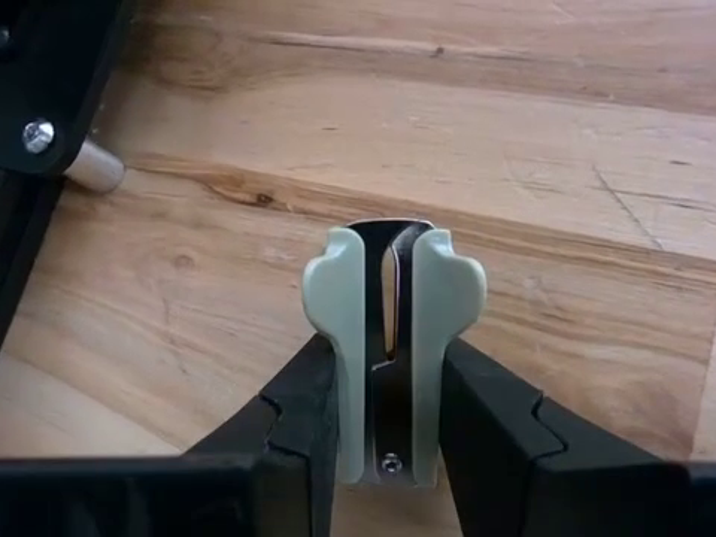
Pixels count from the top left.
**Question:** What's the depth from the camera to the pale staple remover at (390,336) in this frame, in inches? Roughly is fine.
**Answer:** Roughly 4in.

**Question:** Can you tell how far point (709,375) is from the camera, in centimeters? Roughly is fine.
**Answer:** Roughly 10cm.

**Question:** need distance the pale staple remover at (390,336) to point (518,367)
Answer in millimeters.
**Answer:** Approximately 38mm.

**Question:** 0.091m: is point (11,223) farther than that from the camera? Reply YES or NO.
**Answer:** YES

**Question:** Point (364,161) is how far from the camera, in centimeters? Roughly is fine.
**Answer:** Somewhere near 13cm.

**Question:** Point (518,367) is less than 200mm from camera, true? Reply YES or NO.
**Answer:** YES

